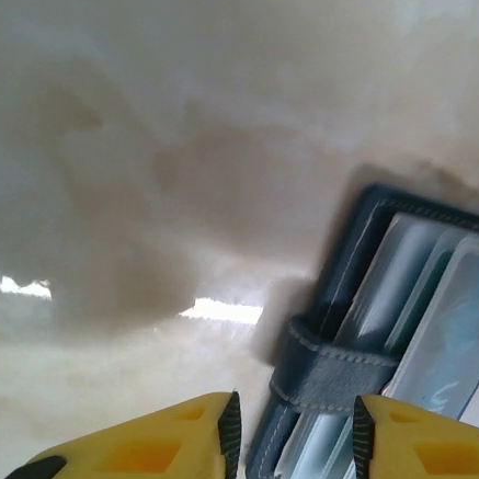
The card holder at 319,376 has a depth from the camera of 11 centimeters.
